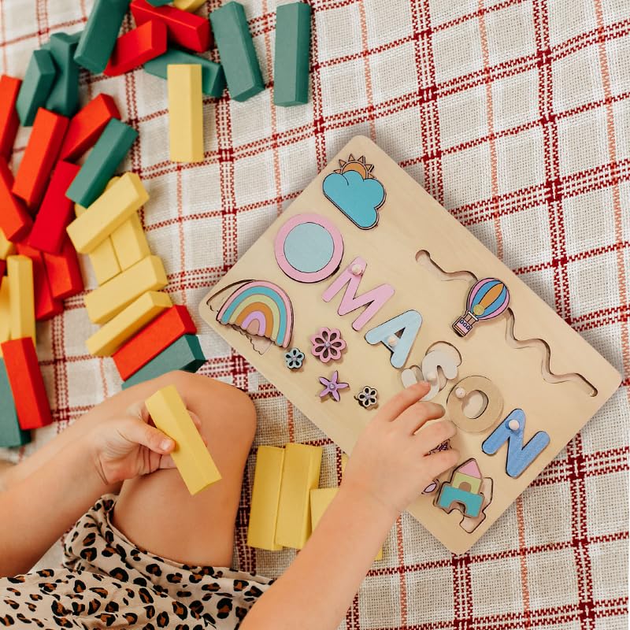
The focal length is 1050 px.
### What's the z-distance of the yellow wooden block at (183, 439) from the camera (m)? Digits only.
0.677

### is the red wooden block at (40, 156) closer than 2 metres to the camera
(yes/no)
Yes.

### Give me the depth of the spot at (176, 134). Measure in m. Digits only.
0.808

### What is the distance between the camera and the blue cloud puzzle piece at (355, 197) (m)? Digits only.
0.746

